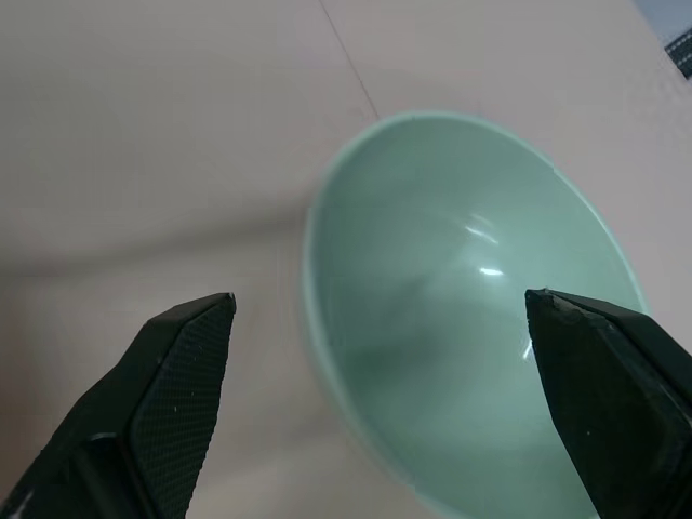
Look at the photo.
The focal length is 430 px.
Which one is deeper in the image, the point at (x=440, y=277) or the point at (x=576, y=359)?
The point at (x=440, y=277).

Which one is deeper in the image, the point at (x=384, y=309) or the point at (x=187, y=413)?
The point at (x=384, y=309).

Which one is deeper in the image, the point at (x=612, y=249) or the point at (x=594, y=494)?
The point at (x=612, y=249).

